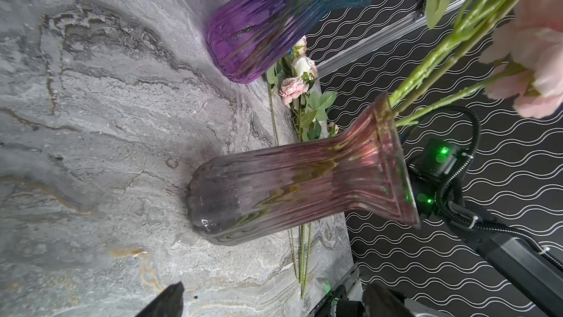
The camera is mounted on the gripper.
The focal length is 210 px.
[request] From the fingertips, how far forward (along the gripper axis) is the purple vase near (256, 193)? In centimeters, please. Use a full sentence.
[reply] Moving straight along its axis, the tool tip reaches the level of the purple vase near (256, 193) after 10.2 centimeters.
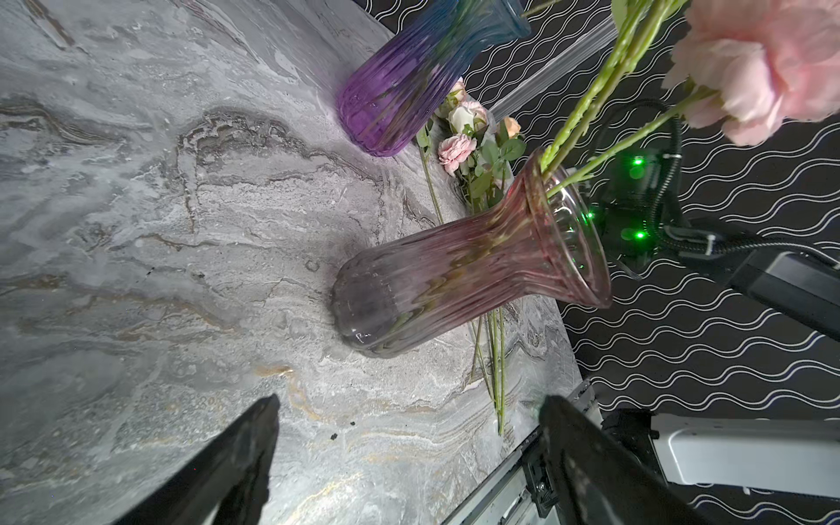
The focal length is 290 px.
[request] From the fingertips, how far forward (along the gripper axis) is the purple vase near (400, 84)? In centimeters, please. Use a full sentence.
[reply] Moving straight along its axis, the tool tip reaches the level of the purple vase near (400, 84) after 31.7 centimeters.
